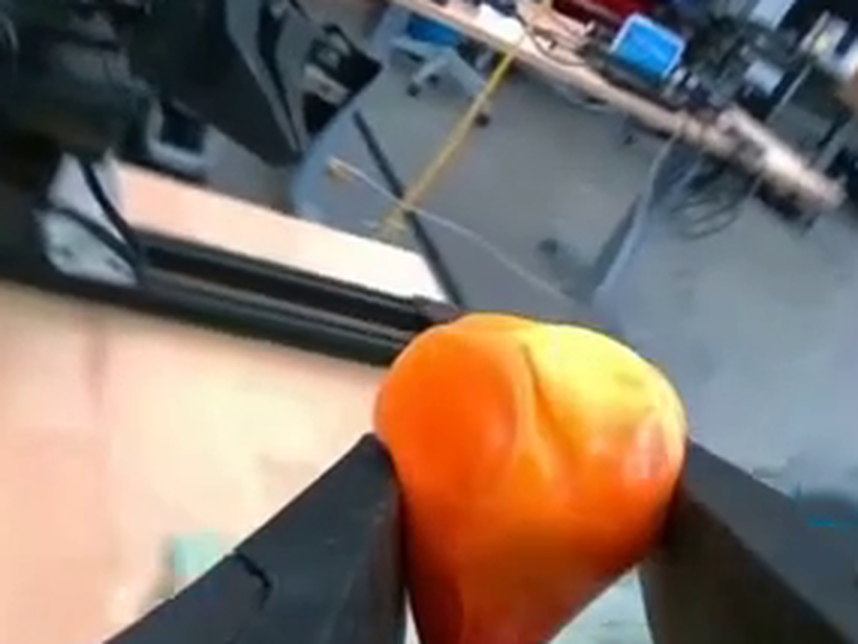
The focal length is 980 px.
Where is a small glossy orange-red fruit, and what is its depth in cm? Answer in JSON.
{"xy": [531, 434], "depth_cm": 9.2}
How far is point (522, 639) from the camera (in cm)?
9.6
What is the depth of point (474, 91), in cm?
468.3
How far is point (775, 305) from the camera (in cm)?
443.3
